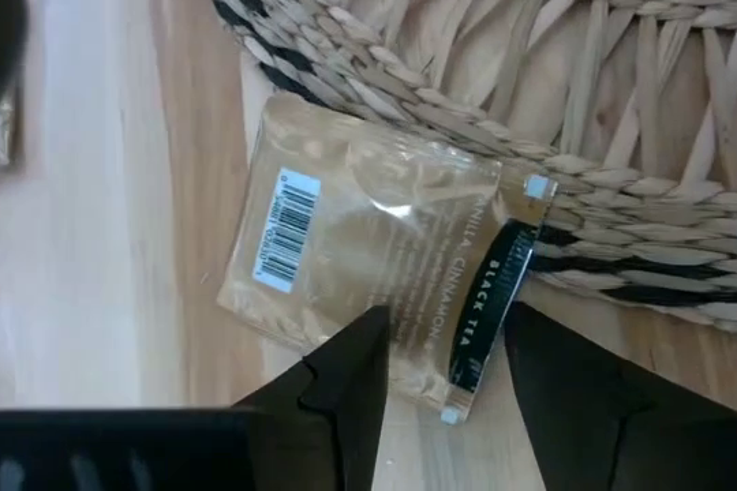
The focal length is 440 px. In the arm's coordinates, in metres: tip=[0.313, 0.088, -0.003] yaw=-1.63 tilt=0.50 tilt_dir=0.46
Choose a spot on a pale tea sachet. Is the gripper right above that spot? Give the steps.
Pale tea sachet: pixel (380, 259)
Going straight down, the gripper lands at: (451, 326)
Error right in the image ≈ -0.016 m
Error up in the image ≈ 0.016 m
Image right, in the arm's axes = (cos(yaw), sin(yaw)) = (cos(-1.63), sin(-1.63)) = (-0.059, -0.998)
Image up, in the arm's axes = (-sin(yaw), cos(yaw)) = (0.998, -0.059)
Move = error right × image right + error up × image up = -0.016 × (-0.059, -0.998) + 0.016 × (0.998, -0.059) = (0.017, 0.015) m
Goal = tip + move = (0.313, 0.088) + (0.017, 0.015) = (0.330, 0.103) m
Distance to move = √(0.017² + 0.015²) = 0.023 m
Lined up (within 0.02 m)? 0.023 ≥ 0.02, so no
